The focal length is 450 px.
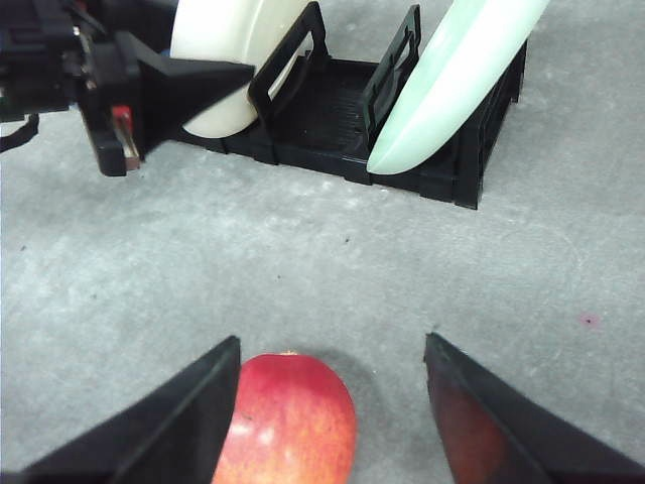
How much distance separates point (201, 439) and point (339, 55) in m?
0.427

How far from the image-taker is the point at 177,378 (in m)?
0.099

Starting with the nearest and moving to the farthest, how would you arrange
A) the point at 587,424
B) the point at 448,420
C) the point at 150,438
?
the point at 150,438, the point at 448,420, the point at 587,424

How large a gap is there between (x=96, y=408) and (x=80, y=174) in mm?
245

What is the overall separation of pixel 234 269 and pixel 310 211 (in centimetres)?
7.5

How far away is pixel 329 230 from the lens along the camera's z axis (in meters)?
0.345

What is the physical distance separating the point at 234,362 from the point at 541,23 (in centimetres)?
42.3

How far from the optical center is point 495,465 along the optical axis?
0.083m

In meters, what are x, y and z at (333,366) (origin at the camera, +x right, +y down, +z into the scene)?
(0.001, 0.079, 0.288)

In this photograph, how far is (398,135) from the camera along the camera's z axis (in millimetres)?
240

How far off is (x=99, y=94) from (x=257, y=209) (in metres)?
0.149

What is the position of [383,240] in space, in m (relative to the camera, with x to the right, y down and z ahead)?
(0.038, 0.000, 0.328)

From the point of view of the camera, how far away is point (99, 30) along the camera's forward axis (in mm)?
272

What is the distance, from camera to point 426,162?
31.8cm

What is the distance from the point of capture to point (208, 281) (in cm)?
34.7

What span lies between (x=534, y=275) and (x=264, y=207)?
20.8cm

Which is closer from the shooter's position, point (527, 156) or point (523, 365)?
point (523, 365)

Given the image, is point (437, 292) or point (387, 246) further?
point (387, 246)

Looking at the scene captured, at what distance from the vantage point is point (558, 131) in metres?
0.340

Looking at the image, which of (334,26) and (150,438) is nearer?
(150,438)

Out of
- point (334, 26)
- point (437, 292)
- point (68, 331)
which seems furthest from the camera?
point (334, 26)

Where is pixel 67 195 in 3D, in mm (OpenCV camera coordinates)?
(-255, -44, 442)

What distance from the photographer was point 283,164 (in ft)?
1.292
